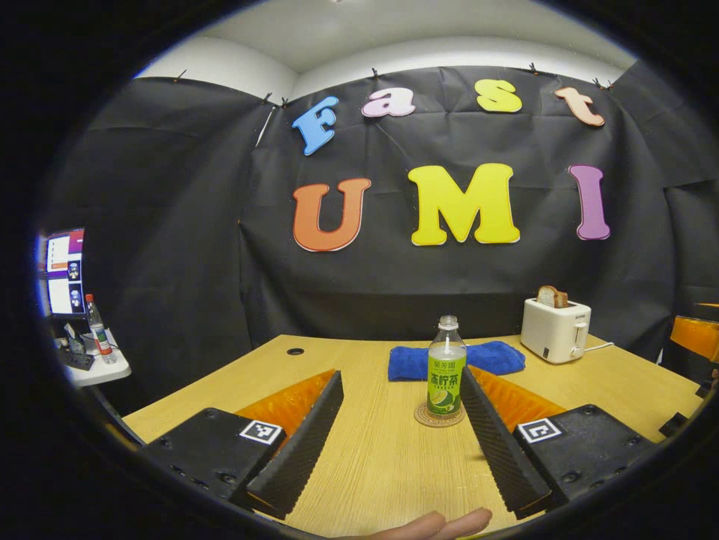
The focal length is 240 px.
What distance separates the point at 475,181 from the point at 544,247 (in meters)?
0.318

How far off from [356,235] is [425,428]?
2.086 feet

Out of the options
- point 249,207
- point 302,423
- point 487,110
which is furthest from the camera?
point 249,207

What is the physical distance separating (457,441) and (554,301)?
1.479ft

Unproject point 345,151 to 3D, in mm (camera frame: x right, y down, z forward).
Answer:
(-70, -504, 808)

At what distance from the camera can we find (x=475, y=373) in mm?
125

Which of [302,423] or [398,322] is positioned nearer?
[302,423]

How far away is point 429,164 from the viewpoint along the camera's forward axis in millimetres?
686

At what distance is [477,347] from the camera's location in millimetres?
524

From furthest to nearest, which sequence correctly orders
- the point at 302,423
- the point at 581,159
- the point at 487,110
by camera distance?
1. the point at 487,110
2. the point at 581,159
3. the point at 302,423

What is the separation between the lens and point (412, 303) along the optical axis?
697 mm

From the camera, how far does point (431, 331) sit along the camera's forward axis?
69.2 cm

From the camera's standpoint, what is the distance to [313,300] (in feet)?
2.628

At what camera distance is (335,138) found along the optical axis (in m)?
0.826

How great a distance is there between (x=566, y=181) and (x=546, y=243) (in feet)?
0.901

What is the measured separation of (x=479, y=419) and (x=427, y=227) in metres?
0.656

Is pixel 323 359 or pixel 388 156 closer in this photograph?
pixel 323 359

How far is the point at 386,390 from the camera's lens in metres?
0.415

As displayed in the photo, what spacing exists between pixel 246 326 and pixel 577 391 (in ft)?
3.465

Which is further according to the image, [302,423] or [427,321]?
[427,321]

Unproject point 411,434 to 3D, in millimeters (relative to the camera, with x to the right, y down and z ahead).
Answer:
(63, 272, 266)

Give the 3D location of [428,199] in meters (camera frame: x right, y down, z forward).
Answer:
(0.206, -0.249, 0.682)

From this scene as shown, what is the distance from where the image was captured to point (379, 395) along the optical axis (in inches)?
15.58
